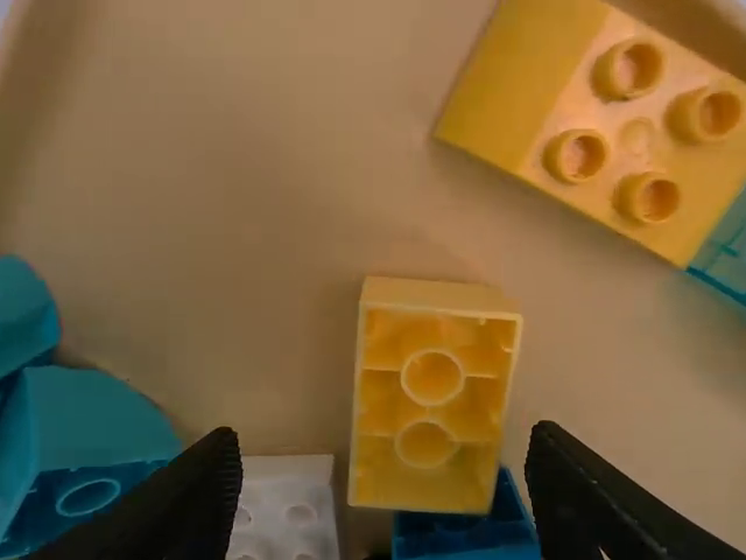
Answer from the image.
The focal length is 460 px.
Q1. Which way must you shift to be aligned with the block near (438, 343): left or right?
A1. Right.

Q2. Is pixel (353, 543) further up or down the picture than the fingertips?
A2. Down.

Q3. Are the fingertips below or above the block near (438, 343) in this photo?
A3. Below.

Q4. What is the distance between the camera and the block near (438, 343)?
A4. Approx. 9.6 centimetres.

